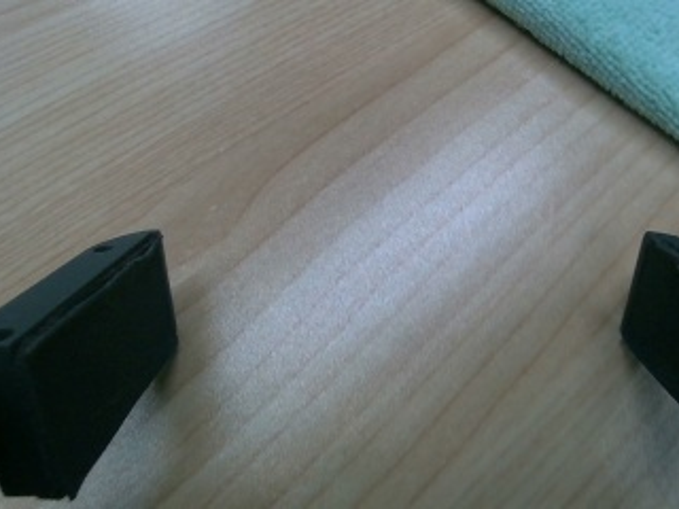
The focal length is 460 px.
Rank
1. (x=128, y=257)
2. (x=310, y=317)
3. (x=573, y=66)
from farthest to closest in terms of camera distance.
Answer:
(x=573, y=66) > (x=310, y=317) > (x=128, y=257)

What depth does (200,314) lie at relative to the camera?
0.100 metres

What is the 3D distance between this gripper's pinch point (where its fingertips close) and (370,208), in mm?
16

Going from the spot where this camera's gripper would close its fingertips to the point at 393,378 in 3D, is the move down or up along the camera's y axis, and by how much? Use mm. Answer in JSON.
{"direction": "down", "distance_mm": 23}

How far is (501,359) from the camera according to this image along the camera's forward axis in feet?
0.305

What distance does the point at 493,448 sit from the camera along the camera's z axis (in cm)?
8.7

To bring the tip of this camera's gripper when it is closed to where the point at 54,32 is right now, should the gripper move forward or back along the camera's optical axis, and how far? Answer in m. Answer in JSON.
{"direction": "forward", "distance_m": 0.023}

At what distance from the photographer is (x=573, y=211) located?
0.105 m

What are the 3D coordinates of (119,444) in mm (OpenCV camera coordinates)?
(-42, 37, 91)

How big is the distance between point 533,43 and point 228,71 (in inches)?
3.33

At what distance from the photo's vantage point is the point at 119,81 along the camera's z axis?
12.6 cm

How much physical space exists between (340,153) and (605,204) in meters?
0.065

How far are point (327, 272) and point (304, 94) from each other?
0.050m

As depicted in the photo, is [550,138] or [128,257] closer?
[128,257]

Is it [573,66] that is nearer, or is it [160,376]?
[160,376]

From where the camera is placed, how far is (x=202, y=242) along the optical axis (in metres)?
0.106

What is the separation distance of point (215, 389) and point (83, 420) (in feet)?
0.103

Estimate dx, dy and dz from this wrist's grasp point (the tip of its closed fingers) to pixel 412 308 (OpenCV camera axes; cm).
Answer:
(-0.1, 1.0, -1.3)

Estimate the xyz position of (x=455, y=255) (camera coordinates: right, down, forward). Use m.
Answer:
(0.026, 0.000, 0.102)

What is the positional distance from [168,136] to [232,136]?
16 millimetres

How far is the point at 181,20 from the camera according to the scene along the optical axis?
0.134m

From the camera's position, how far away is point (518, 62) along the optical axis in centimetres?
12.3

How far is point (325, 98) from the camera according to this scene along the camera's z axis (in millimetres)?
120

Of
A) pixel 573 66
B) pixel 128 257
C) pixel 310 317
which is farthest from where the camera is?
pixel 573 66

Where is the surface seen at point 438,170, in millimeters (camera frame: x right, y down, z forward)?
(24, -20, 111)

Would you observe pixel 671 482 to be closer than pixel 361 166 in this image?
Yes

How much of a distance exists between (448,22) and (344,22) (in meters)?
0.030
